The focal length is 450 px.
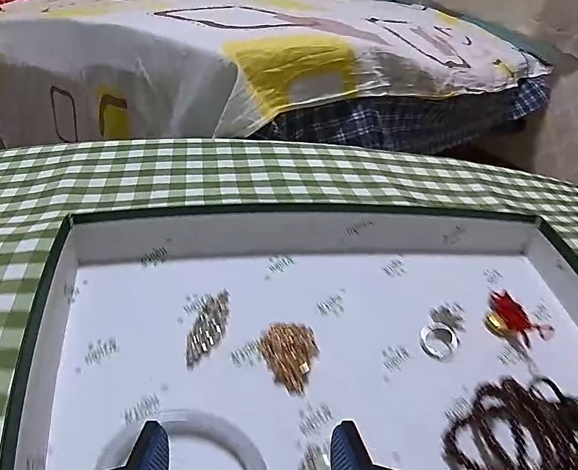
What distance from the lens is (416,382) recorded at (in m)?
0.215

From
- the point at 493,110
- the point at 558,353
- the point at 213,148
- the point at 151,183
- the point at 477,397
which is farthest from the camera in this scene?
the point at 493,110

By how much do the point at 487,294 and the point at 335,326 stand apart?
0.382 feet

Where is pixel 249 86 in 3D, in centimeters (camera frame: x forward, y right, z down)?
(47.5, -4.0, -16.2)

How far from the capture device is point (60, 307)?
0.211 m

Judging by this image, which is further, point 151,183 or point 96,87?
point 96,87

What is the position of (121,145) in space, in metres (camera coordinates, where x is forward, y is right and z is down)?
(0.445, -0.170, -0.098)

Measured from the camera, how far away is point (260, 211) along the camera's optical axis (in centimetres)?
27.0

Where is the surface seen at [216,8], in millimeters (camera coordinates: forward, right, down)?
(768, -122, -429)

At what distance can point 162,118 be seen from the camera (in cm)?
55.1

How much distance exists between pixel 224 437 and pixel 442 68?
0.870 m

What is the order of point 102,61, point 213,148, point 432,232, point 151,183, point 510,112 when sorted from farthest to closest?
point 510,112 > point 102,61 > point 213,148 > point 151,183 > point 432,232

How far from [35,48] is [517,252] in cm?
87.3

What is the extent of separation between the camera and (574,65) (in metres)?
1.354

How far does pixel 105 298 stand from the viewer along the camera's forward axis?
23.7 cm

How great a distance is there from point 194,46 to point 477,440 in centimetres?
48.1

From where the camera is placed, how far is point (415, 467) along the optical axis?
0.573 feet

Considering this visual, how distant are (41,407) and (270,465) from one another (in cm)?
10.3

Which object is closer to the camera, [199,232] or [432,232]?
[199,232]

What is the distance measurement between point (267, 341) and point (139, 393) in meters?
0.070

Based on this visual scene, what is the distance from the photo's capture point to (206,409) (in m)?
0.187

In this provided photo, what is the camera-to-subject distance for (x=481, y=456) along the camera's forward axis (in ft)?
0.591

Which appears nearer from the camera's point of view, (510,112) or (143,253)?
(143,253)
